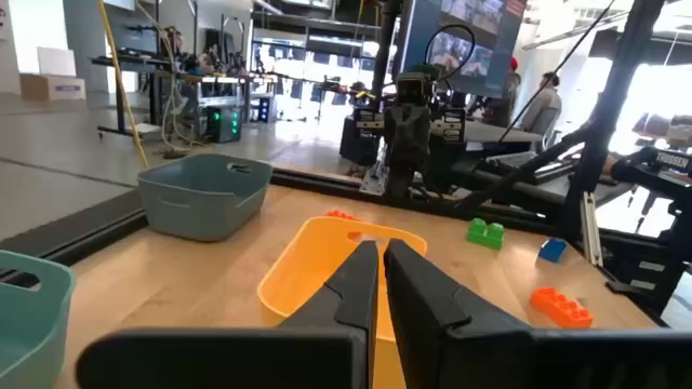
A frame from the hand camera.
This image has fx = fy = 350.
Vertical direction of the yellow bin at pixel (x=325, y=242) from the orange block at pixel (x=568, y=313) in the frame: up
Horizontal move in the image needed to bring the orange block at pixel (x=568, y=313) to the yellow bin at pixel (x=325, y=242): left.
